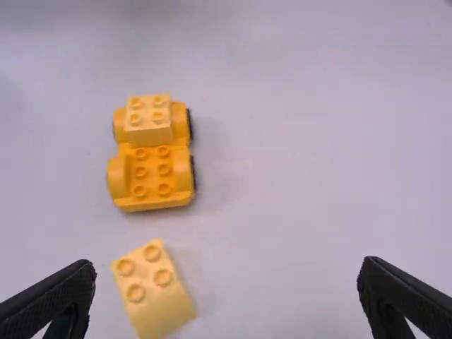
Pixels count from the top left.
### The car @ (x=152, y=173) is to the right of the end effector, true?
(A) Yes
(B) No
(B)

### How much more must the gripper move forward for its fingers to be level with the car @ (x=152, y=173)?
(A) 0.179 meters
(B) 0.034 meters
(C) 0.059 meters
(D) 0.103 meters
(D)

